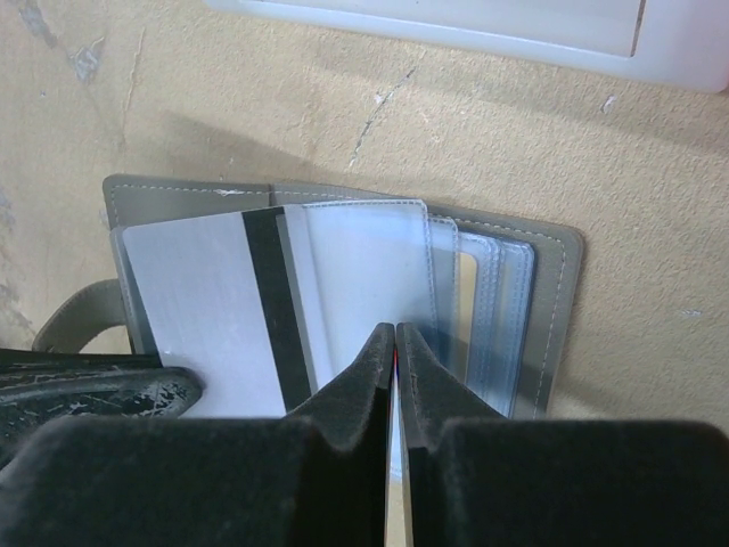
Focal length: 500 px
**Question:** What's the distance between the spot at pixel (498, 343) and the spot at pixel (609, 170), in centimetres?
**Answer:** 5.6

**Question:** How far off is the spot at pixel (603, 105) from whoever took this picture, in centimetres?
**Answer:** 11.3

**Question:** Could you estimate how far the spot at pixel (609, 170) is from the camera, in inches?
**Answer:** 4.6

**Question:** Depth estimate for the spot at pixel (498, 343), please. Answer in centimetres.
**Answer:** 14.1

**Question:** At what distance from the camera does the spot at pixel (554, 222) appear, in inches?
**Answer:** 5.0

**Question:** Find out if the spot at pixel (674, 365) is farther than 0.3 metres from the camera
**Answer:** no

